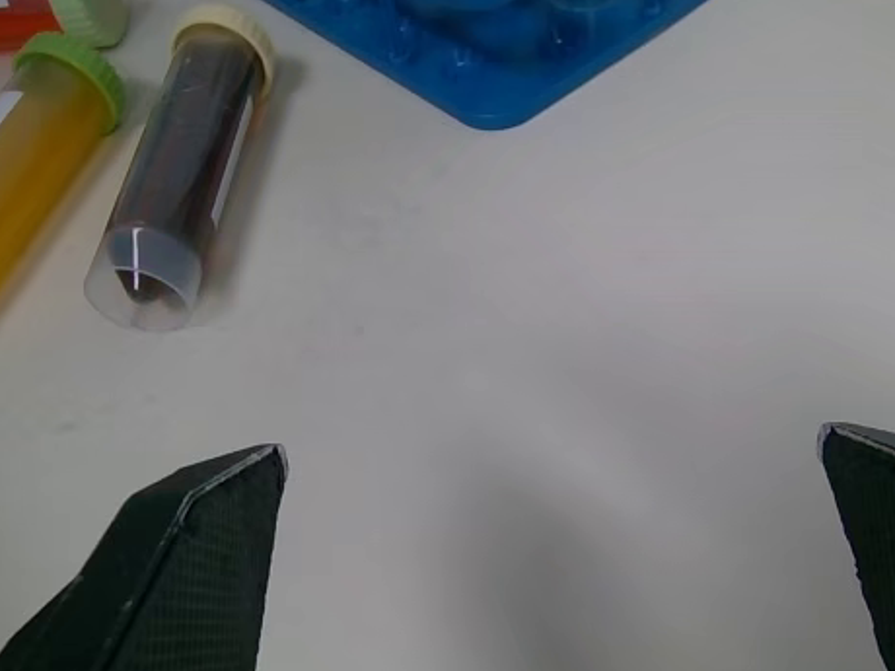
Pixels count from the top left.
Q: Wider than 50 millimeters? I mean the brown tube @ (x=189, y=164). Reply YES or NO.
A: NO
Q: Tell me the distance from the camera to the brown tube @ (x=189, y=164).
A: 225 millimeters
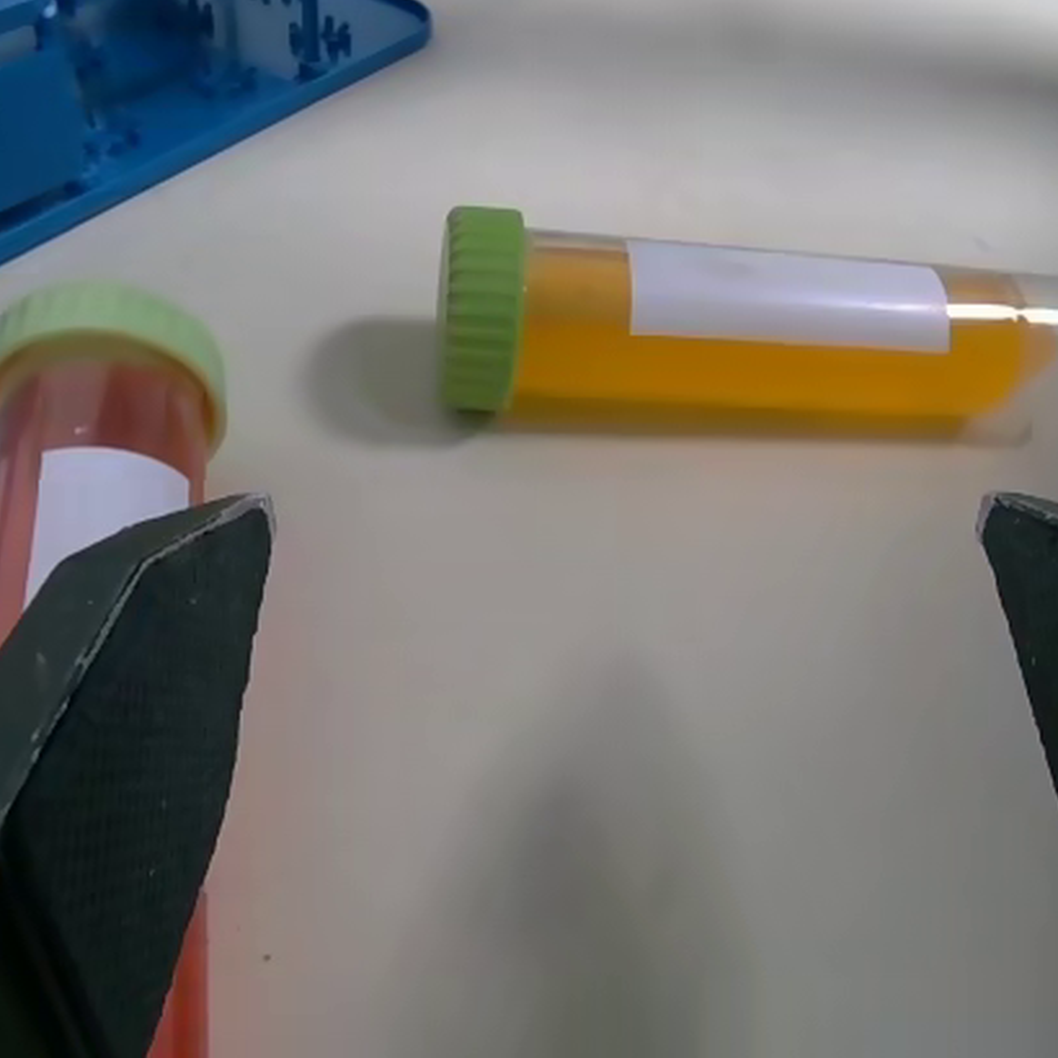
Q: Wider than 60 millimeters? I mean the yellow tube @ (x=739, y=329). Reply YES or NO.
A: NO
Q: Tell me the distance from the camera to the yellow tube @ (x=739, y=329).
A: 168 millimeters
